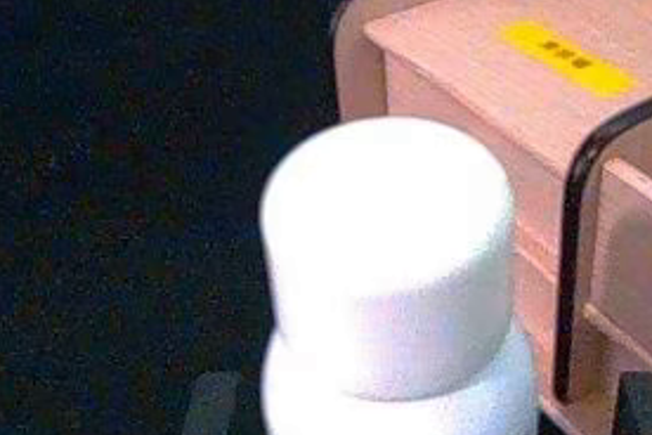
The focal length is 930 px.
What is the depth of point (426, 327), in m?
0.12
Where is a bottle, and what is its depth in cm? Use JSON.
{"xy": [398, 388], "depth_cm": 12.8}
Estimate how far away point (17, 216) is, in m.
0.36
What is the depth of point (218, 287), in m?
0.33
